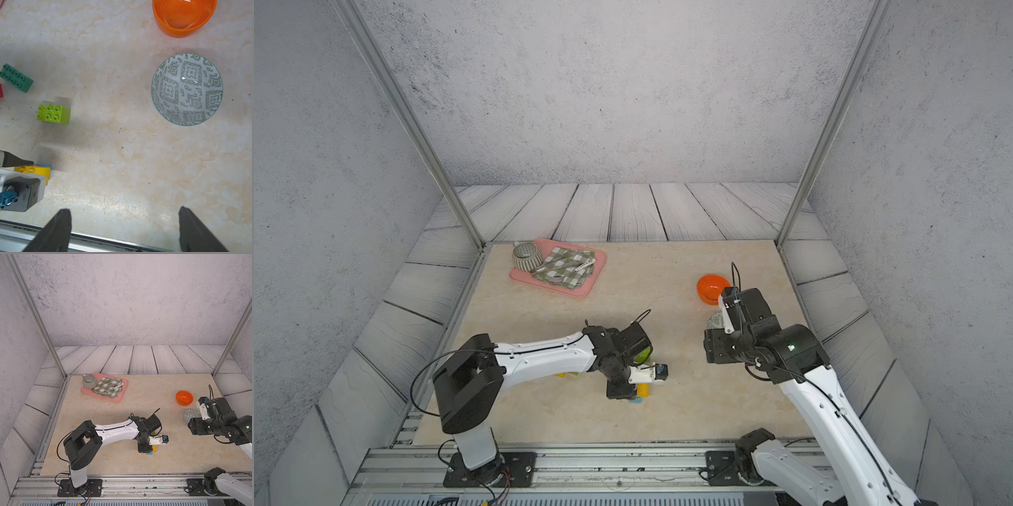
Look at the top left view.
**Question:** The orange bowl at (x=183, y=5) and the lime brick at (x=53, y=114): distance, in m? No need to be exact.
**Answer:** Close to 0.32 meters.

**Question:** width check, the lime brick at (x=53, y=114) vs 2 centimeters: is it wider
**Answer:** Yes

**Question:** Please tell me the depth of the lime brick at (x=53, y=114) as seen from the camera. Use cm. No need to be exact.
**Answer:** 31 centimeters.

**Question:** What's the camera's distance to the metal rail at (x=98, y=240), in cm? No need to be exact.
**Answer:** It's 31 centimeters away.

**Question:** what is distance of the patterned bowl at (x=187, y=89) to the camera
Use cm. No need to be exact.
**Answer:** 30 centimeters.

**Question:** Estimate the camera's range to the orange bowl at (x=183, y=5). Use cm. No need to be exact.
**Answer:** It's 31 centimeters away.

